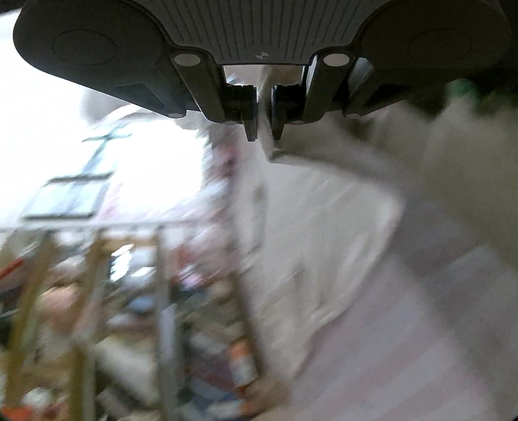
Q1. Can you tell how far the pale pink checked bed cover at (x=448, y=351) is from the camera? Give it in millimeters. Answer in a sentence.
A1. The range from the camera to the pale pink checked bed cover at (x=448, y=351) is 120 mm.

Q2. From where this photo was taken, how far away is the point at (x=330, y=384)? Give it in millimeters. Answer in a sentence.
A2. Measured from the camera, the point at (x=330, y=384) is 267 mm away.

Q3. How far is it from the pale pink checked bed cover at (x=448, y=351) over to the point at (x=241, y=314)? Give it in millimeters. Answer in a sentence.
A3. The distance separating the pale pink checked bed cover at (x=448, y=351) and the point at (x=241, y=314) is roughly 735 mm.

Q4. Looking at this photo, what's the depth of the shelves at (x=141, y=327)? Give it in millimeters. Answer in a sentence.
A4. In camera coordinates, the shelves at (x=141, y=327) have a depth of 702 mm.

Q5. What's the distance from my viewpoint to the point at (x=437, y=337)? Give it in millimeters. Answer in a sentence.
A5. Seen from the camera, the point at (x=437, y=337) lies at a depth of 134 mm.

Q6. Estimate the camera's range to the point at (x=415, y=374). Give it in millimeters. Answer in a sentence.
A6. The image puts the point at (x=415, y=374) at a depth of 141 mm.

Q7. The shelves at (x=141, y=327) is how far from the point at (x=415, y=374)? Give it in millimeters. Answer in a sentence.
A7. In the real scene, the point at (x=415, y=374) and the shelves at (x=141, y=327) are separated by 792 mm, point to point.

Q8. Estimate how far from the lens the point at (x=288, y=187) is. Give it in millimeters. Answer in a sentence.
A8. From the viewpoint of this photo, the point at (x=288, y=187) is 403 mm away.

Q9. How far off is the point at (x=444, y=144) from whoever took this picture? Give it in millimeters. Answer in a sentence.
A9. Measured from the camera, the point at (x=444, y=144) is 137 mm away.

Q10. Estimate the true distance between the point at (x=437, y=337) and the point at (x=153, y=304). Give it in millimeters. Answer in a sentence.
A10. The direct distance between the point at (x=437, y=337) and the point at (x=153, y=304) works out to 824 mm.

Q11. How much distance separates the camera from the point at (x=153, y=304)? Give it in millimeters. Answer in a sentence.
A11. The depth of the point at (x=153, y=304) is 766 mm.

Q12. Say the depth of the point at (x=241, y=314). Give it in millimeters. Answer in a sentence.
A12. The camera's distance to the point at (x=241, y=314) comes out to 788 mm.

